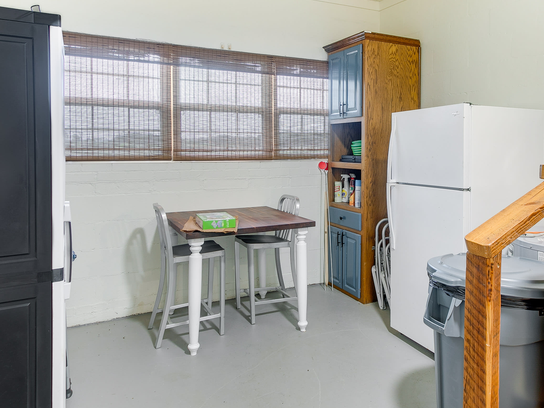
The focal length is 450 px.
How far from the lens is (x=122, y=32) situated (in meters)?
3.66

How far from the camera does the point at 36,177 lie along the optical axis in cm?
166

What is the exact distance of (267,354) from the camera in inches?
123

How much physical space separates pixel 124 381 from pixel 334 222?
7.13 feet

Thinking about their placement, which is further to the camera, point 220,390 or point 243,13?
point 243,13

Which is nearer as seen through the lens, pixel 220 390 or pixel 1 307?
pixel 1 307

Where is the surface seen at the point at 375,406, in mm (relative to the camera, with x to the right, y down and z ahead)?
(565, 1078, 2471)

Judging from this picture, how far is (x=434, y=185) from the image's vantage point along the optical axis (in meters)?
2.80

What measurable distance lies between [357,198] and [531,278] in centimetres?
250

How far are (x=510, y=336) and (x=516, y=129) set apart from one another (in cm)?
170

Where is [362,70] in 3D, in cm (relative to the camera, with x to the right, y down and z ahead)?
(77, -114, 368)

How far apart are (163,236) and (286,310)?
1.23m

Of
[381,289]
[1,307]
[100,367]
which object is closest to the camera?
[1,307]

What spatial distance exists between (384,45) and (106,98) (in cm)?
228

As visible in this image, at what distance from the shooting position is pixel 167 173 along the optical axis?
3894 mm

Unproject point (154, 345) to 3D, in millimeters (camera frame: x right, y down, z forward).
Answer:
(-780, 959, 3395)

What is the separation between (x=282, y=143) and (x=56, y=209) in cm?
271

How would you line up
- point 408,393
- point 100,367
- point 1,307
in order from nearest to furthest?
point 1,307 < point 408,393 < point 100,367

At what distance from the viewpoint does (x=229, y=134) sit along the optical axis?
404 cm

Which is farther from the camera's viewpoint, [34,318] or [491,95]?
[491,95]

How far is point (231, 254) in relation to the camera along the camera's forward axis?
4170 millimetres

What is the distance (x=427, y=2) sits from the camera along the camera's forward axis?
3729 millimetres

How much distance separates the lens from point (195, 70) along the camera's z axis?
3.87 m
